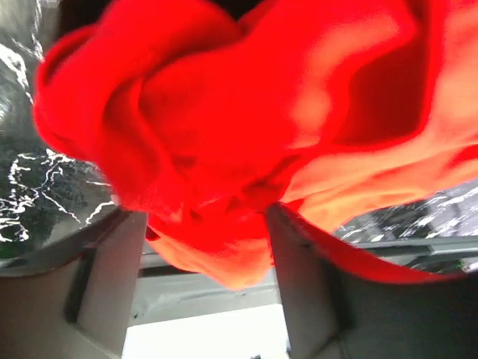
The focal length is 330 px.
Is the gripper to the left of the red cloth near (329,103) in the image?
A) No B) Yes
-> B
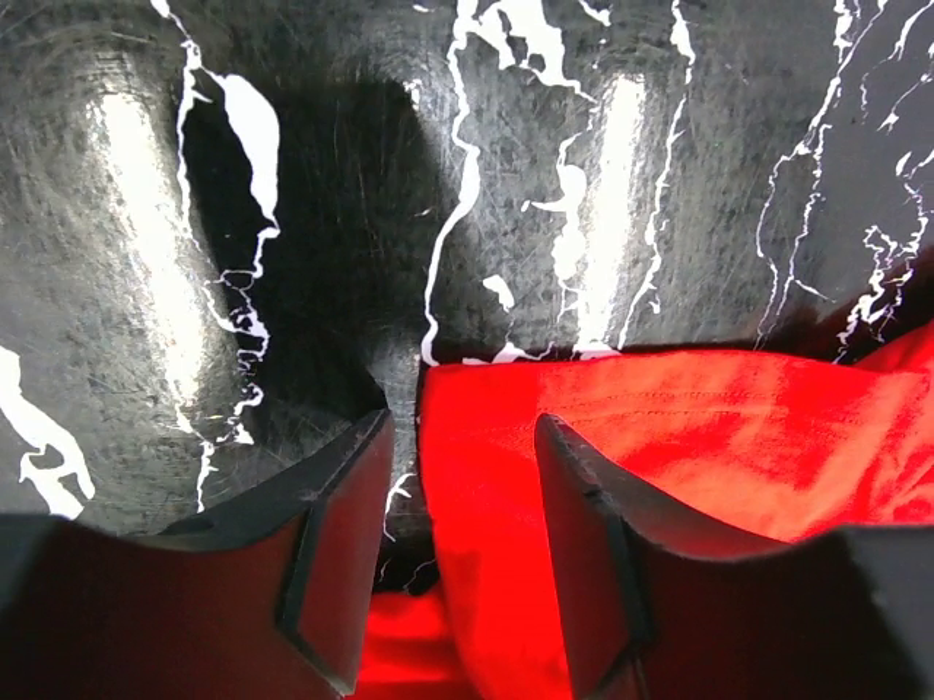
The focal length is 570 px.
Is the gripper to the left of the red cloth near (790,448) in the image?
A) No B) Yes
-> B
